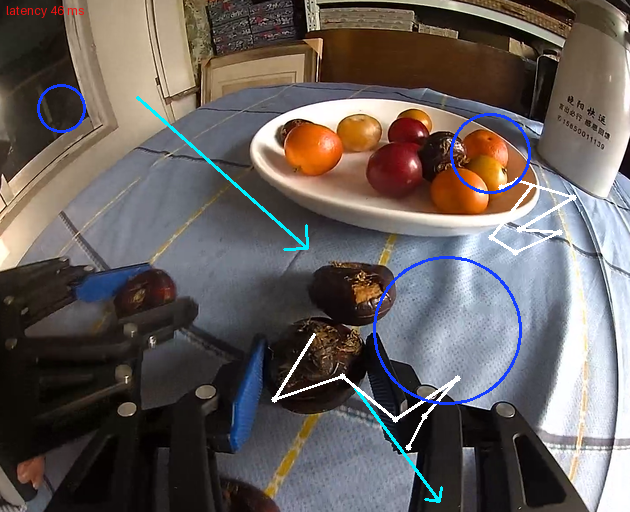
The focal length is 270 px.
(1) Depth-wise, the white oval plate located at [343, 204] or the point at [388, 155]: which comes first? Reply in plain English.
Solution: Depth-wise, of the white oval plate located at [343, 204] and the point at [388, 155], the nearer is the white oval plate located at [343, 204].
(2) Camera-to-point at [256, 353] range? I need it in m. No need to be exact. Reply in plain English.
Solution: Relative to the camera, the point at [256, 353] sits at a depth of 0.10 m.
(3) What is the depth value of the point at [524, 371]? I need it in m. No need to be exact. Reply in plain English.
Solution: The distance from the camera to the point at [524, 371] is 0.10 m.
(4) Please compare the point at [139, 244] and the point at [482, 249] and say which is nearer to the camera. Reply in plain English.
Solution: Between the point at [139, 244] and the point at [482, 249], the one closer to the camera is the point at [482, 249].
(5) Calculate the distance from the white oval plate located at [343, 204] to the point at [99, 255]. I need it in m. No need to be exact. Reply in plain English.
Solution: The white oval plate located at [343, 204] and the point at [99, 255] sit about 0.23 m from each other.
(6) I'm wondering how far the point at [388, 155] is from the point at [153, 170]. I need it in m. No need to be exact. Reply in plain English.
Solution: Going straight from the point at [153, 170] to the point at [388, 155] covers 0.29 m.
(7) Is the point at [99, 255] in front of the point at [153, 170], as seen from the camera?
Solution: yep
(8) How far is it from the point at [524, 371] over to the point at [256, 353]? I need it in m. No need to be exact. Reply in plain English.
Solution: Straight-line distance, the point at [524, 371] to the point at [256, 353]: 0.14 m.
